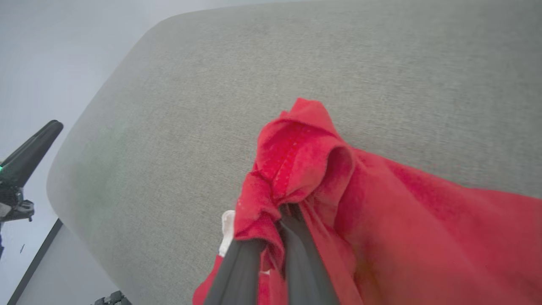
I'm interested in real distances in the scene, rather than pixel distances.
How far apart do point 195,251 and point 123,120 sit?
0.29 meters

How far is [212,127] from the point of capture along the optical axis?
0.27 metres

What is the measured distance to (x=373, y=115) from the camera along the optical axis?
0.19 metres

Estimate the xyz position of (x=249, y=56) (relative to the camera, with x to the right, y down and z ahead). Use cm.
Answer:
(-3.0, -13.6, 30.7)

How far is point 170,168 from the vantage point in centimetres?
26.4

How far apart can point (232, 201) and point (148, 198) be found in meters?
0.13

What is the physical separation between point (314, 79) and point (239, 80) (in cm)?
10.4

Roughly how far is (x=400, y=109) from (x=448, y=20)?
0.13 metres

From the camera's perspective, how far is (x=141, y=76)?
1.391 feet

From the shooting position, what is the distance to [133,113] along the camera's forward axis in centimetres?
36.1

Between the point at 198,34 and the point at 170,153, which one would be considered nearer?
the point at 170,153

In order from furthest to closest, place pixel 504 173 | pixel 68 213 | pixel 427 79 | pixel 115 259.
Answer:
1. pixel 68 213
2. pixel 115 259
3. pixel 427 79
4. pixel 504 173

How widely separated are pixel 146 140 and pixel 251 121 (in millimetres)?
174

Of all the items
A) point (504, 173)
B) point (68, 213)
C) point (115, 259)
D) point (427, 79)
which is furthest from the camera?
point (68, 213)

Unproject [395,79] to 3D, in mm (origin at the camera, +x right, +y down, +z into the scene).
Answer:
(118, -70, 203)

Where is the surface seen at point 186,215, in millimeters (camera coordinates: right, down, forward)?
(-94, 70, 227)

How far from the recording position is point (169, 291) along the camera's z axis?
203mm

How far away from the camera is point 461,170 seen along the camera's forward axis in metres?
0.15

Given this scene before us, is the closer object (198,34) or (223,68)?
(223,68)

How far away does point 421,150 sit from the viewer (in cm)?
16.4

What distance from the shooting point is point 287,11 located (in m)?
0.35

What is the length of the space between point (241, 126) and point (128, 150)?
200 millimetres
